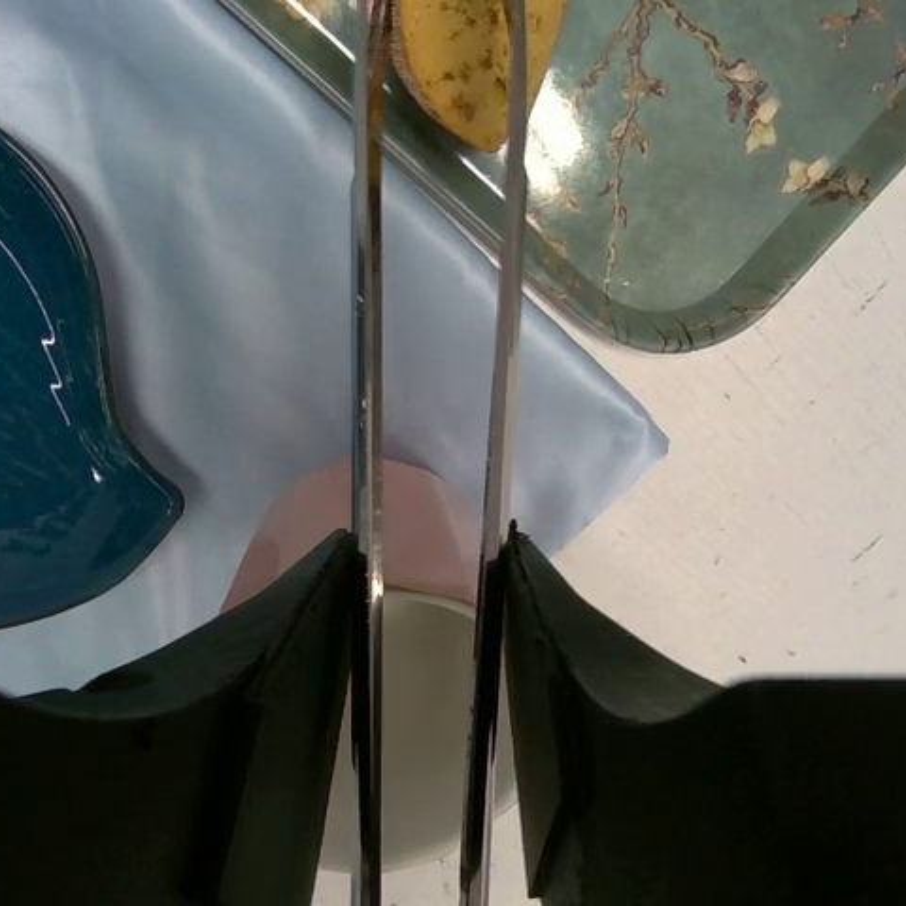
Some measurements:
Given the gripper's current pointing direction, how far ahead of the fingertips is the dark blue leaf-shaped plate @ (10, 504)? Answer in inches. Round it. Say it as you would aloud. two inches
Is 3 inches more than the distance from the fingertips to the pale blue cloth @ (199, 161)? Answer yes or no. no
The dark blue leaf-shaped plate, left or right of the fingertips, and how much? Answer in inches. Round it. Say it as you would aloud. left five inches
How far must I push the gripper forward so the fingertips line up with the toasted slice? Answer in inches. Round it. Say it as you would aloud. four inches
